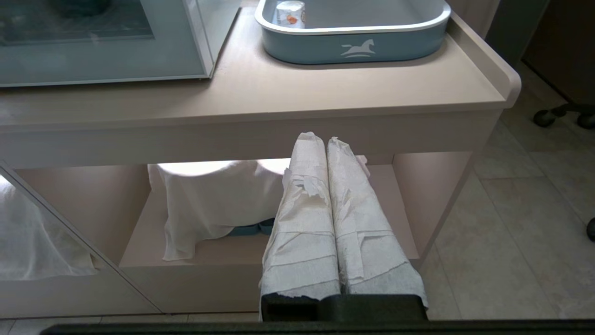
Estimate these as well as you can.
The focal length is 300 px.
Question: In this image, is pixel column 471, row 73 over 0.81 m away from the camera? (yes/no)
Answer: no

